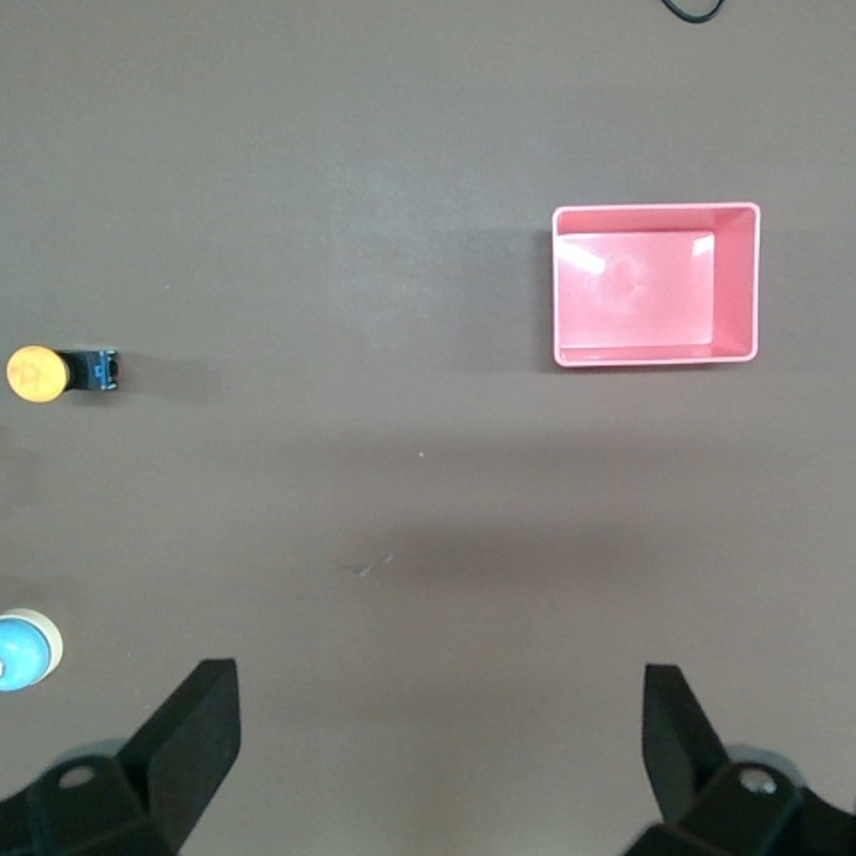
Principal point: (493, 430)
Give the coordinates of the yellow button relative to where the fingertips meet when the gripper is closed, in inches, camera axes x right, y down, z forward.
=> (-11.8, -3.9, 12.0)
